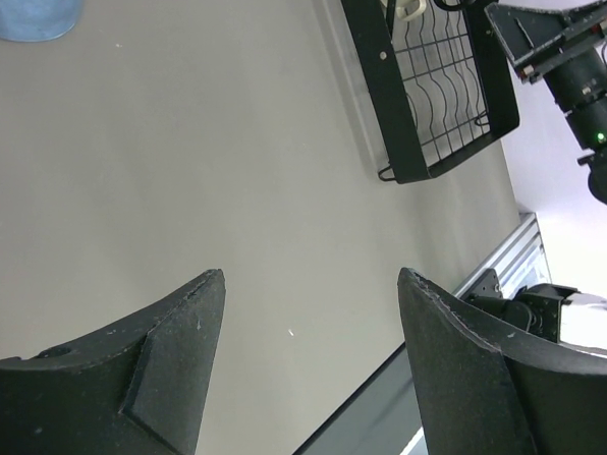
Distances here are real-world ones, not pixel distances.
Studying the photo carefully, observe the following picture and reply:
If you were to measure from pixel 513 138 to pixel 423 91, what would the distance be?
30.6 cm

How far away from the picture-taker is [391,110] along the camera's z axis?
47.6 cm

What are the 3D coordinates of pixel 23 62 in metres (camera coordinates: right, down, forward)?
(-0.203, -0.120, 0.288)

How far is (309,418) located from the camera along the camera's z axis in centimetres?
43.7

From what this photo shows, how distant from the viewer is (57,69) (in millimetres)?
301

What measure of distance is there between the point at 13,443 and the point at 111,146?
0.31 metres

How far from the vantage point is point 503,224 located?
726 millimetres

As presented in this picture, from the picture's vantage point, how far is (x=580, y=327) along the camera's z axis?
49.4 centimetres

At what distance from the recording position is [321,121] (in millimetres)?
462

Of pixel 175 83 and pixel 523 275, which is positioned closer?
pixel 175 83

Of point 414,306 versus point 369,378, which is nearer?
point 414,306

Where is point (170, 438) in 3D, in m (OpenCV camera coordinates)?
(-0.032, 0.051, 0.096)

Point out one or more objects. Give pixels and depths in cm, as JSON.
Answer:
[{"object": "blue mug", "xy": [28, 8], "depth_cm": 25.3}]

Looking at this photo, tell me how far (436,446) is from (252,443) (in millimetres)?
339

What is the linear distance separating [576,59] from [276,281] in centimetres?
40.5

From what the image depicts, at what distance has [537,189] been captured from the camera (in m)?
0.78

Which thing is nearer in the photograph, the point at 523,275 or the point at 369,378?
the point at 369,378

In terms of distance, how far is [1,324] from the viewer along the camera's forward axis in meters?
0.28
